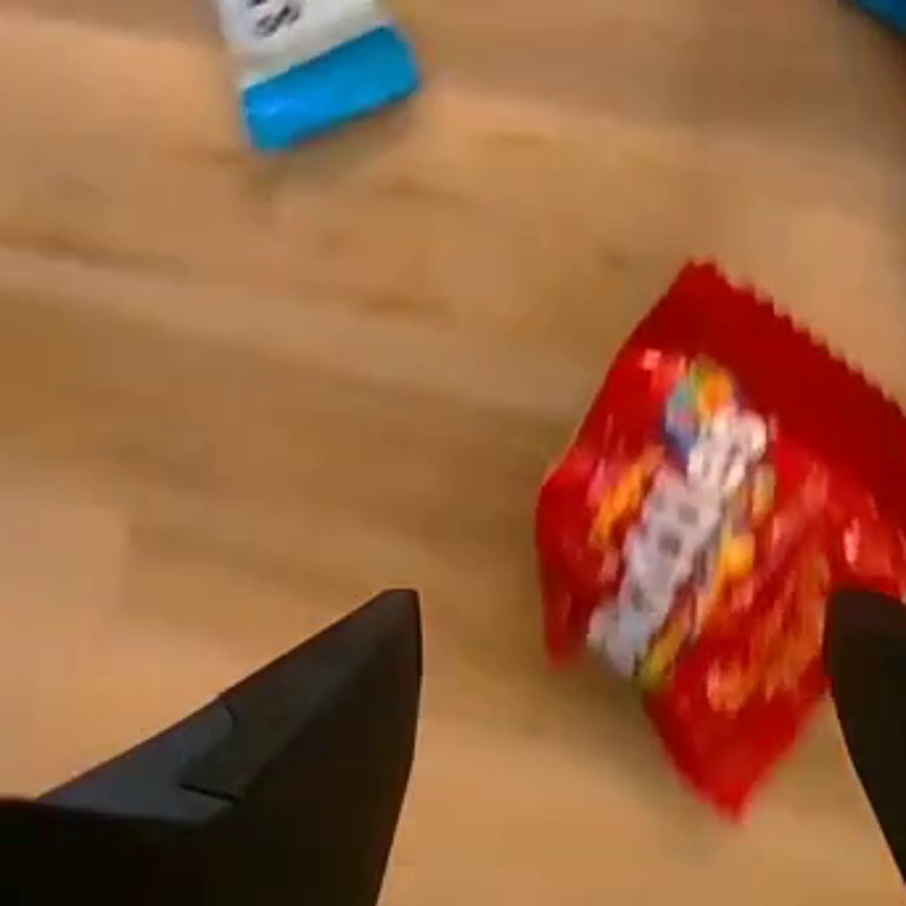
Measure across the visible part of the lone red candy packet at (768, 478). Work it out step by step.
Actual span ≈ 7.0 cm
Endpoints: (603, 661), (862, 376)
Apparent span = √((862 − 603)² + (661 − 376)²) = 385 px
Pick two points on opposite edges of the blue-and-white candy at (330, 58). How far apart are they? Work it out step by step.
Actual span ≈ 3.3 cm
Endpoints: (239, 78), (404, 42)
Apparent span = √((404 − 239)² + (78 − 42)²) = 169 px
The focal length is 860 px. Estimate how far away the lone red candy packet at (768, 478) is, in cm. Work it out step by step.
Depth = focal length × actual span / apparent span = 860 × 7.0 / 385 = 15.6 cm
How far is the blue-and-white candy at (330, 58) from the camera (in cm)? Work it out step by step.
Depth = focal length × actual span / apparent span = 860 × 3.3 / 169 = 16.8 cm
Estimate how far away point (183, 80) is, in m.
0.172
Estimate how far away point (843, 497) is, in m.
0.156
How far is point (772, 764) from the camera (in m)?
0.164
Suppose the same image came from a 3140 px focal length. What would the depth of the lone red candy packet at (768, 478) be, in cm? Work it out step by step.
Depth = focal length × actual span / apparent span = 3140 × 7.0 / 385 = 57.1 cm
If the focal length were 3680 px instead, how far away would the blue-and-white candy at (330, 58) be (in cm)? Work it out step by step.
Depth = focal length × actual span / apparent span = 3680 × 3.3 / 169 = 71.9 cm
